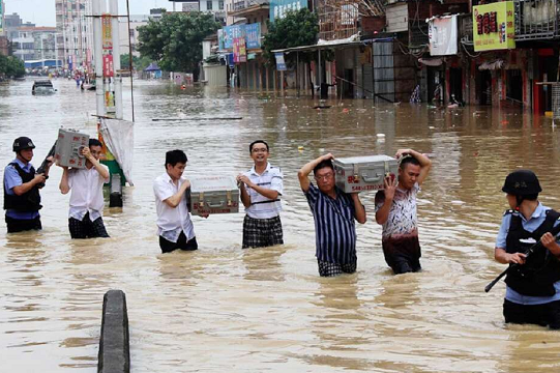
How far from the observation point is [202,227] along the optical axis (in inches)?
495

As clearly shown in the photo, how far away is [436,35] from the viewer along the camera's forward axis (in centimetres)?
4285

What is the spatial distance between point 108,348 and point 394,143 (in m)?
18.8

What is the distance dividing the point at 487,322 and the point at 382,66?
4295 cm

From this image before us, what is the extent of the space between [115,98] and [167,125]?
1782 centimetres

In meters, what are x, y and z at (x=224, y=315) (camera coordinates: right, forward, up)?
(-0.41, 7.82, -0.93)

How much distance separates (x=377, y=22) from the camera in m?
50.8

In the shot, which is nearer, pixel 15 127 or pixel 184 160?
pixel 184 160

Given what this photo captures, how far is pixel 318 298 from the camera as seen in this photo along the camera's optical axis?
8.31m

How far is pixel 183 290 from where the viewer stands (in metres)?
8.76

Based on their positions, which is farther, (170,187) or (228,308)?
(170,187)

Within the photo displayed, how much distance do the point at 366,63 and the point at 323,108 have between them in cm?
1328

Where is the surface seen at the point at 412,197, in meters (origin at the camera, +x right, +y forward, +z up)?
(1.08, 8.78, -0.09)

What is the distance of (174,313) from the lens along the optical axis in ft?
25.9

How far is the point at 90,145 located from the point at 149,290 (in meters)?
2.63

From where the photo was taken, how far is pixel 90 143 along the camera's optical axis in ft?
35.8

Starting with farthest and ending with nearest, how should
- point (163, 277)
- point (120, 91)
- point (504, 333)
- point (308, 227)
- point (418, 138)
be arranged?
point (418, 138)
point (120, 91)
point (308, 227)
point (163, 277)
point (504, 333)

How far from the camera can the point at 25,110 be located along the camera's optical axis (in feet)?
160

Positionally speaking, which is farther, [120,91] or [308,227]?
[120,91]

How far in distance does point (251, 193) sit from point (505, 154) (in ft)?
37.4

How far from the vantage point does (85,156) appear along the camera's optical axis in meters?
10.7

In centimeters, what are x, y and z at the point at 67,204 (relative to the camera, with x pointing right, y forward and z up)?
(-295, 1501, -25)

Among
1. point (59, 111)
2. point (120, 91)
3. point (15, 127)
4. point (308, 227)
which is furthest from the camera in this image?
point (59, 111)
